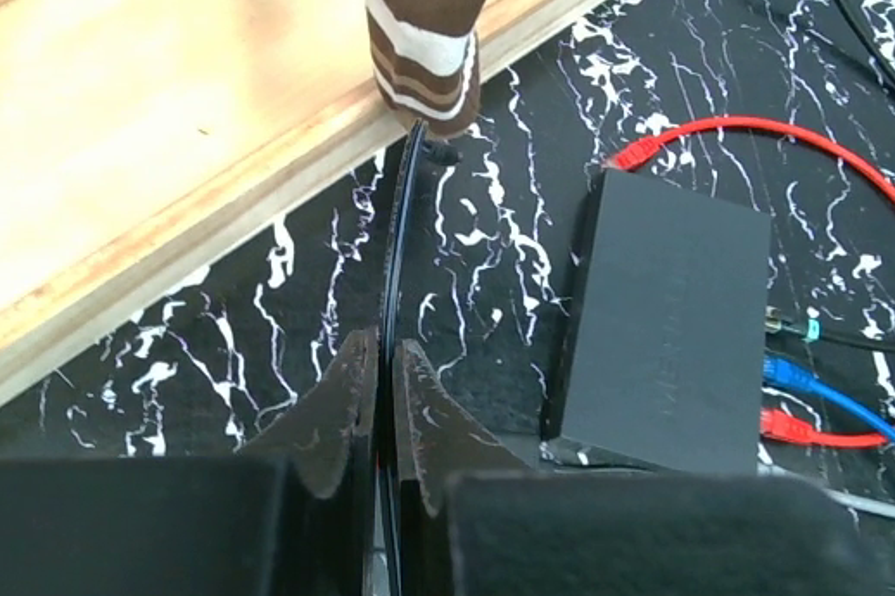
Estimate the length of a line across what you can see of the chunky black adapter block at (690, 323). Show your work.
Actual size ≈ 10.3 cm
Endpoints: (570, 314), (762, 329)
Size in the image = √((762 - 570)² + (329 - 314)²) = 193 px
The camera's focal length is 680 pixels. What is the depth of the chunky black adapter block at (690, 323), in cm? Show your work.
Distance = focal length · actual size / size in the image = 680 · 10.3 / 193 = 36.3 cm
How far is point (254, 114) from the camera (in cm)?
39.8
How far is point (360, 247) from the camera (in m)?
0.378
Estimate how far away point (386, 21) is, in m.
0.277
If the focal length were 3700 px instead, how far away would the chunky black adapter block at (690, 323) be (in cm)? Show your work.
Distance = focal length · actual size / size in the image = 3700 · 10.3 / 193 = 197.5 cm
